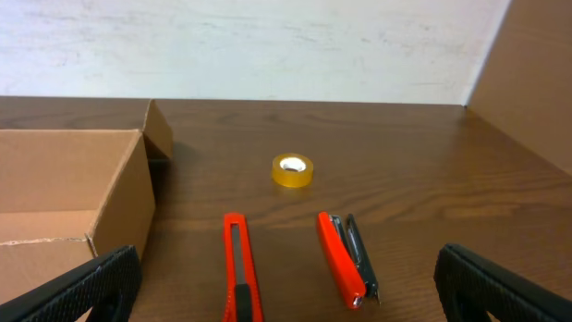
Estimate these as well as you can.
(1) Estimate, in the real 3D scene, the distance from the point at column 226, row 120 to the point at column 113, row 134. I need it in centimeters.
Solution: 25.6 cm
(2) If I'm looking through this camera, how far away is the point at column 226, row 120? I need it in centimeters.
Solution: 52.7 cm
(3) Hey, which is nearer the camera, the point at column 66, row 210 or the point at column 163, row 162?
Solution: the point at column 66, row 210
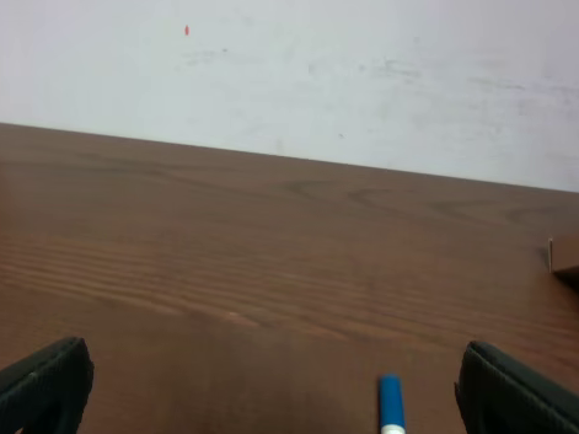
(4) Estimate, in the real 3D scene, the distance from the point at column 199, row 70 to the point at column 566, row 322. I need it in centimeters.
Solution: 53.3 cm
(5) If I'm looking through this camera, how far away is the point at column 566, row 322? I need it in centimeters.
Solution: 36.8 cm
(6) Hey, which is nearer the camera, the point at column 84, row 193 or the point at column 199, row 70?
Solution: the point at column 84, row 193
